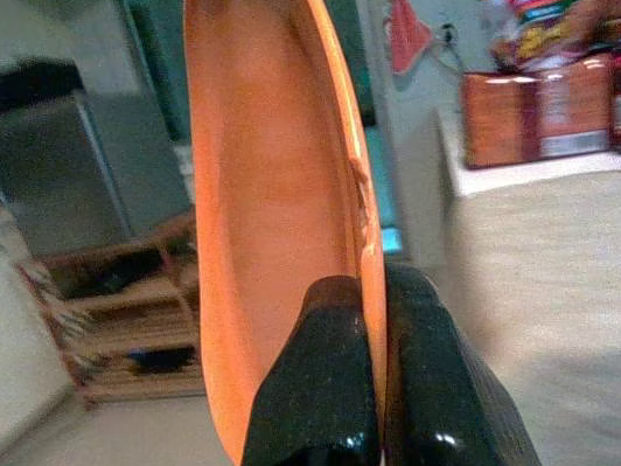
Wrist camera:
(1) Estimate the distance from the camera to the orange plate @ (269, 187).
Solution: 16.3 cm
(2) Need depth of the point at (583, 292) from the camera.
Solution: 25.8 cm
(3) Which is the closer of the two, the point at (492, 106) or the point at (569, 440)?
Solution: The point at (569, 440)
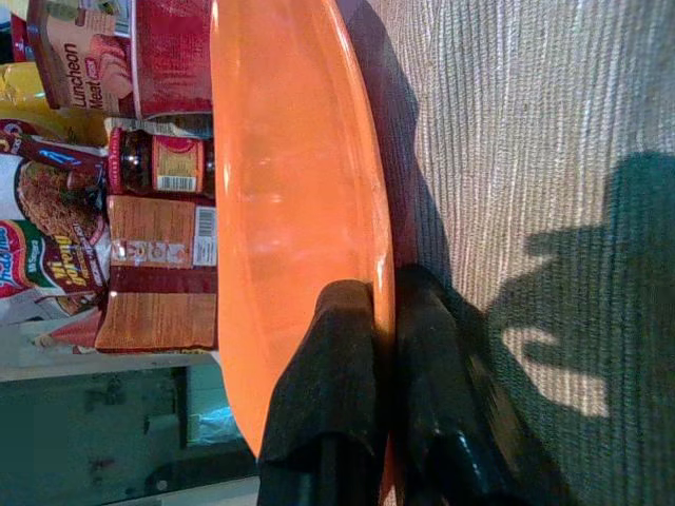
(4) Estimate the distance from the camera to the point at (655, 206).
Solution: 6.3 cm
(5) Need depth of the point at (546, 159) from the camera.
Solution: 7.3 cm
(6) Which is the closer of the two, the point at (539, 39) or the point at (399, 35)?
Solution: The point at (539, 39)
